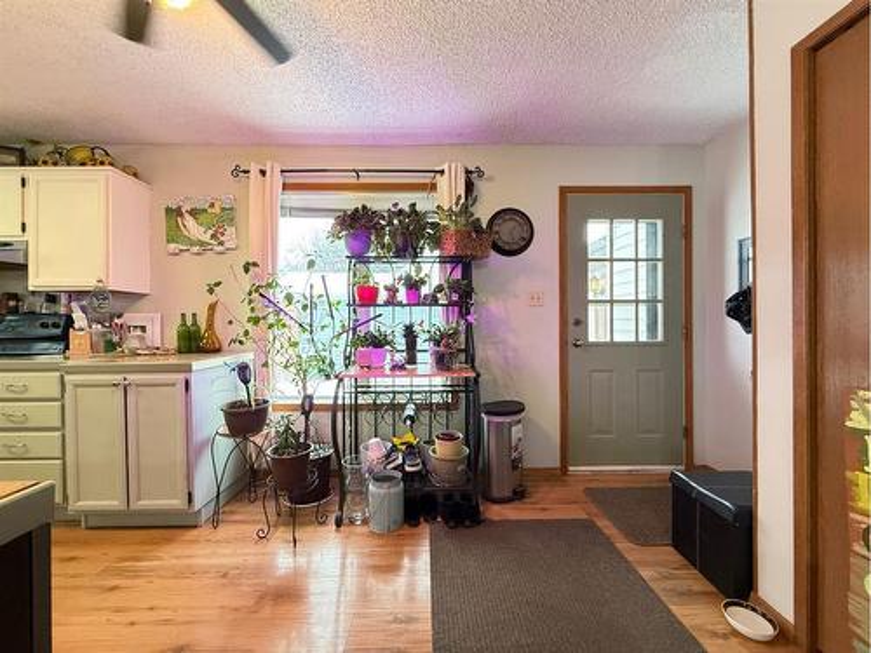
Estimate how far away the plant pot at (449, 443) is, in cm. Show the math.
Edge pixels: (433, 447), (465, 447)
True size ≈ 18.3 cm
Size in pixels = 465 − 433 = 32 px
Focal length ≈ 420 px
Distance = focal length × true size ÷ size in pixels = 420 × 18.3 ÷ 32 = 240.2 cm
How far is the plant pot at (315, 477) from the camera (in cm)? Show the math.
Edge pixels: (326, 444), (313, 503)
True size ≈ 36.5 cm
Size in pixels = √((326 − 313)² + (503 − 444)²) = 60 px
Distance = focal length × true size ÷ size in pixels = 420 × 36.5 ÷ 60 = 255.5 cm
